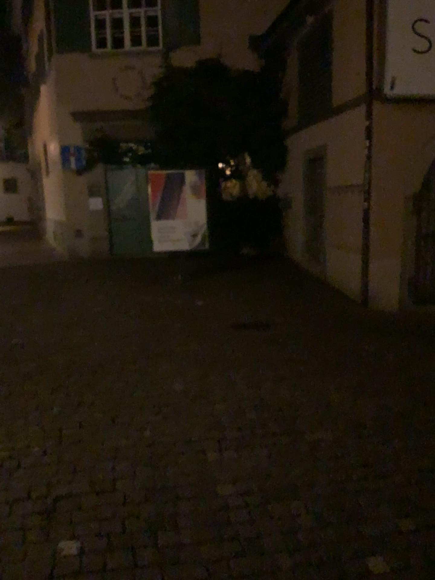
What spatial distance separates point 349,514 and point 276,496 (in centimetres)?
36

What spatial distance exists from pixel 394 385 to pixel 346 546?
210 cm

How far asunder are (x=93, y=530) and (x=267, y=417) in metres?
1.54

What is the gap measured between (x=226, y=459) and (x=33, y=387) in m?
1.82

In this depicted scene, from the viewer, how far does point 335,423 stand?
337 centimetres

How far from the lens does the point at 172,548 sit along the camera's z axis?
2137 millimetres

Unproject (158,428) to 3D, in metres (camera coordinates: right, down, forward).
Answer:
(-0.38, 0.95, 3.22)

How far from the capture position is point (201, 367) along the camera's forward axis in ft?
14.5

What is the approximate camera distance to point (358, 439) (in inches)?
124

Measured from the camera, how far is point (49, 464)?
2742mm

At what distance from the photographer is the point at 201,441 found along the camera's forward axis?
3.07 m

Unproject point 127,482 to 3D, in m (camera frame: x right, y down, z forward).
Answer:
(-0.47, 1.05, 2.60)

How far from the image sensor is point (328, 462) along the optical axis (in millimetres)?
2875

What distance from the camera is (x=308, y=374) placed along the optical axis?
4312 mm

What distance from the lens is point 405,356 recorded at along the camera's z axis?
482 centimetres

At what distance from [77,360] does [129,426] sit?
147 cm

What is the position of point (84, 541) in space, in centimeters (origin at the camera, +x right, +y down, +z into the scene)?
(-58, 113, 215)
